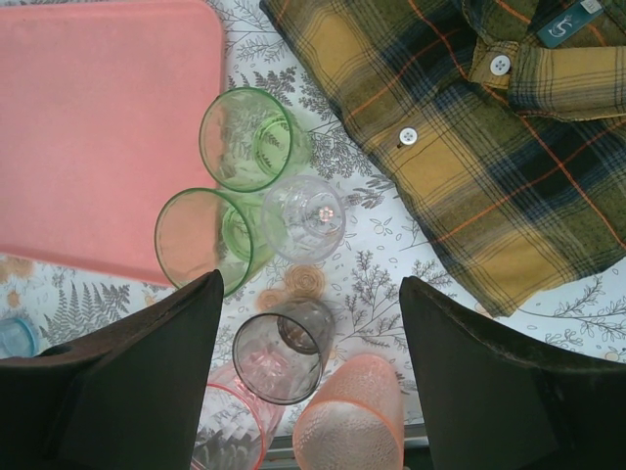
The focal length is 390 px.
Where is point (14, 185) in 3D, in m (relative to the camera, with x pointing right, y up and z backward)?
(-0.351, 0.056, -0.444)

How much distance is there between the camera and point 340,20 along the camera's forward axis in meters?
0.28

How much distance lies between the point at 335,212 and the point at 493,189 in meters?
0.13

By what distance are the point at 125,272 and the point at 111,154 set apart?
4.96 inches

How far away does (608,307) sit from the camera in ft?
0.94

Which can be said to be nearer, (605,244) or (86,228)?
(605,244)

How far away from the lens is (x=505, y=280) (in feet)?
0.91

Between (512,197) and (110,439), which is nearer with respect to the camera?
(110,439)

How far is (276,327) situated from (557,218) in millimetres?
242

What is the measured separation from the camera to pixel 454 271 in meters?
0.30

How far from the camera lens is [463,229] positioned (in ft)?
0.92

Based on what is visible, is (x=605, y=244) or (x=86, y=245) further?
(x=86, y=245)

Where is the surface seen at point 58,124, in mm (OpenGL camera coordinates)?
(-278, 118, -413)

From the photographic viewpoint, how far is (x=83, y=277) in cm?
43.8

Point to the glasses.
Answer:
[245, 137]

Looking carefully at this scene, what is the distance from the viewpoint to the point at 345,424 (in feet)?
0.85

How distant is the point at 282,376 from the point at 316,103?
23.3cm

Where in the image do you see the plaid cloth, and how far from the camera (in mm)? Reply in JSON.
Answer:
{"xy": [460, 147], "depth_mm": 269}

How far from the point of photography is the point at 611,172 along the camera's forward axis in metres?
0.25
